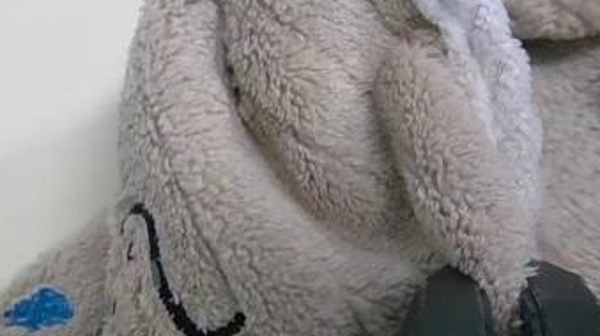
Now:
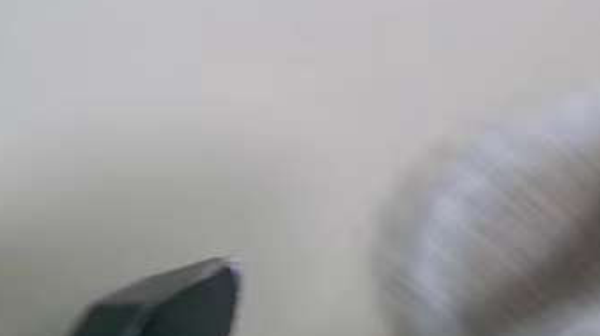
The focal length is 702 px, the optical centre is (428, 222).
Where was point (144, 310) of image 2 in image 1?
on the gripper
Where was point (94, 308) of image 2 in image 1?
on the gripper
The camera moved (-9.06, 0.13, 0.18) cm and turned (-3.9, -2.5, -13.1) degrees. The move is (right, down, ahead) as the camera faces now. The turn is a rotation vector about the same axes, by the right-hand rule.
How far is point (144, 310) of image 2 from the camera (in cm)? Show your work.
Same point in image 1: it moves with the camera, so can't triangulate
Depth ≈ 7.3 cm
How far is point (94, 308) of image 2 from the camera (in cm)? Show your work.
Same point in image 1: it moves with the camera, so can't triangulate
Depth ≈ 7.4 cm
